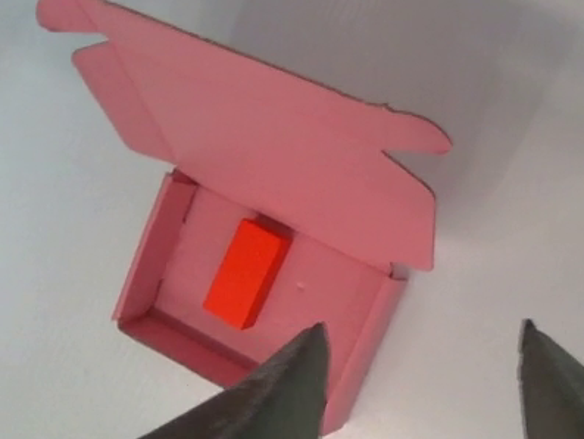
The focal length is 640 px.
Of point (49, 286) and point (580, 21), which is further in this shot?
point (49, 286)

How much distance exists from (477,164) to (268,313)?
12.8 centimetres

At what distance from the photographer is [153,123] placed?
30.0cm

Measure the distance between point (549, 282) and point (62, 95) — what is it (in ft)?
0.933

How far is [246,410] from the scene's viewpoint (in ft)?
0.312

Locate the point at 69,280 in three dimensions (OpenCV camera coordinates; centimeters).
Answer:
(-12.0, 3.5, 38.3)

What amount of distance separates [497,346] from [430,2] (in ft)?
0.543

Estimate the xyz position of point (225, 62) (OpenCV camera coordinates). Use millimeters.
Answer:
(-20, -51, 223)

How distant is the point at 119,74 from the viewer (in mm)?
278

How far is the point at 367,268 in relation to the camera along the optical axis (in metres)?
0.306

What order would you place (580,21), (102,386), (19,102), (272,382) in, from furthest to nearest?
(19,102) > (102,386) > (580,21) > (272,382)

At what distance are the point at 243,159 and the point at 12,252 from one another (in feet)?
0.613

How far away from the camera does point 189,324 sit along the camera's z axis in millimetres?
347

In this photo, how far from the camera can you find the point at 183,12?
0.360m

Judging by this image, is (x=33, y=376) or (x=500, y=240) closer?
(x=500, y=240)

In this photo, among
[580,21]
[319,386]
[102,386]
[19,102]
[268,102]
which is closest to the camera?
[319,386]

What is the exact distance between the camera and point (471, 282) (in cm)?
28.5

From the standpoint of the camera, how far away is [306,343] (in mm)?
131

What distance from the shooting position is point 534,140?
27.6cm

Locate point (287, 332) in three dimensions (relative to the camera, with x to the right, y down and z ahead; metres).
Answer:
(-0.001, 0.057, 0.322)

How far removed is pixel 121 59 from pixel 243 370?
0.508ft
